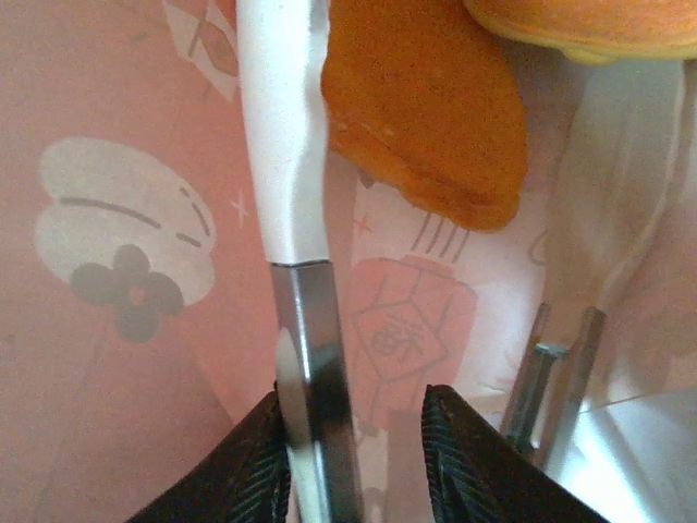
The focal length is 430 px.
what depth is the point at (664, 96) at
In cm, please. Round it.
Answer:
13
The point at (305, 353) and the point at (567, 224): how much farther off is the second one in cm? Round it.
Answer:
8
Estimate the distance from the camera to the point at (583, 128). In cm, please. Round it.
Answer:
14
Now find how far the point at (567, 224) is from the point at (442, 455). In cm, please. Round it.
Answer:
11
